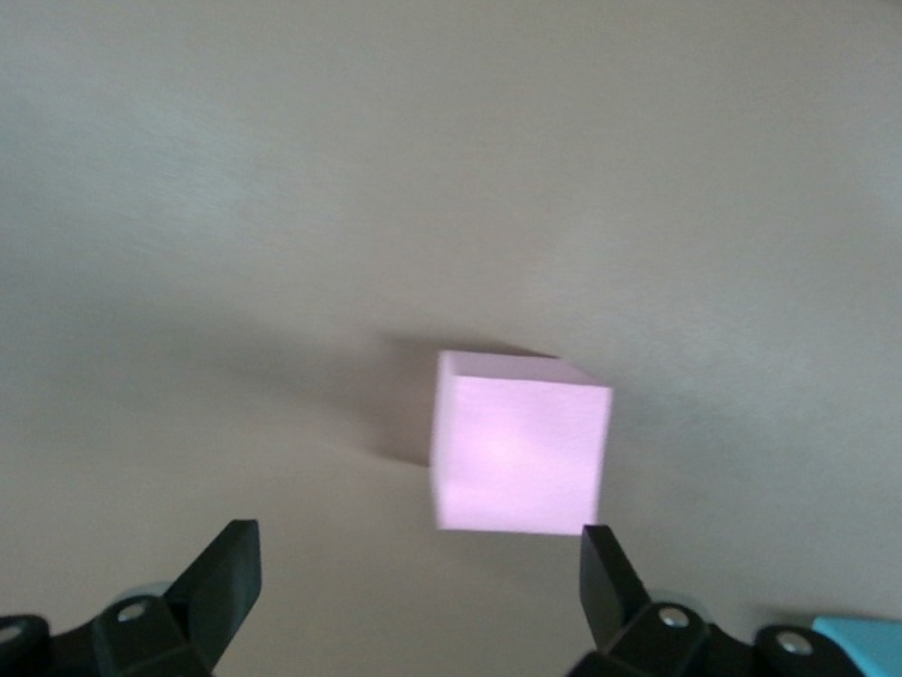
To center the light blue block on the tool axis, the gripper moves nine inches to the right and four inches down.
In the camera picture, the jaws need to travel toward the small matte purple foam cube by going up.
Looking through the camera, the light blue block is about eleven inches away.
